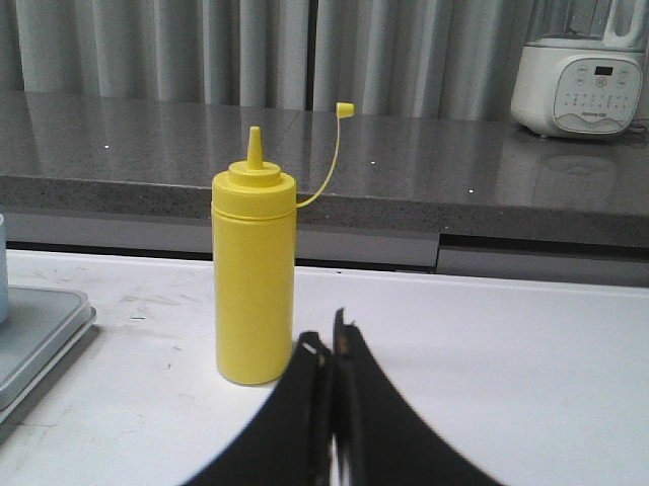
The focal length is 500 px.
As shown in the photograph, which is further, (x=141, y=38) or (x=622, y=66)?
(x=141, y=38)

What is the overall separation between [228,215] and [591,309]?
421mm

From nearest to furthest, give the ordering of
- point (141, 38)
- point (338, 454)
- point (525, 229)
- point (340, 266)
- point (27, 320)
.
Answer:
point (338, 454) → point (27, 320) → point (525, 229) → point (340, 266) → point (141, 38)

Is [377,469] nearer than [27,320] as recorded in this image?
Yes

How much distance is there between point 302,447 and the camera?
0.069m

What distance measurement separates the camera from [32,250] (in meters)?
0.620

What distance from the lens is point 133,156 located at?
0.680m

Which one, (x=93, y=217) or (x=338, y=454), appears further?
(x=93, y=217)

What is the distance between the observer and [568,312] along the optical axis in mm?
538

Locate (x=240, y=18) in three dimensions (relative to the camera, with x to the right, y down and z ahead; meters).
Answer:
(-0.176, -0.464, 1.096)

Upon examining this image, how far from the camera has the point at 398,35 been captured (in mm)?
1111

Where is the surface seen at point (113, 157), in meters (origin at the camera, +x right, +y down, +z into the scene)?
(-0.277, -0.098, 0.669)

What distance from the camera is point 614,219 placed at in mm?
555

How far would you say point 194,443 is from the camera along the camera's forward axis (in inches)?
13.62

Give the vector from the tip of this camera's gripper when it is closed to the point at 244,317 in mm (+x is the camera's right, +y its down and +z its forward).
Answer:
(-61, 33, 260)

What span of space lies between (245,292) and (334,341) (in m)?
0.271

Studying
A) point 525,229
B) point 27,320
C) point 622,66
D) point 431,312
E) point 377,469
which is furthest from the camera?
point 622,66

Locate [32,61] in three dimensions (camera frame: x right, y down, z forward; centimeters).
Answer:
(-64.9, -38.3, 113.2)

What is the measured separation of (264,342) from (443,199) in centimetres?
28.3

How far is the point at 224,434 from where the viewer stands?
0.355 metres

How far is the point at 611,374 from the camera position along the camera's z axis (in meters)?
0.442

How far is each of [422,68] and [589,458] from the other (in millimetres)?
920

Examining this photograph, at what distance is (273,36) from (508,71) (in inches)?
21.10

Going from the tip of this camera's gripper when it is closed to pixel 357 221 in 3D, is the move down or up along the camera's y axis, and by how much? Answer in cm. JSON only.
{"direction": "up", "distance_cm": 4.3}

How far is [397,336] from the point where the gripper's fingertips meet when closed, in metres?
0.376

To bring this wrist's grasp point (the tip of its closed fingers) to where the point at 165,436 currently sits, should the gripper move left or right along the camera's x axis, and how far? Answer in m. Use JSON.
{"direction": "left", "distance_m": 0.111}

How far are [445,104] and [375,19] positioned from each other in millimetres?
255
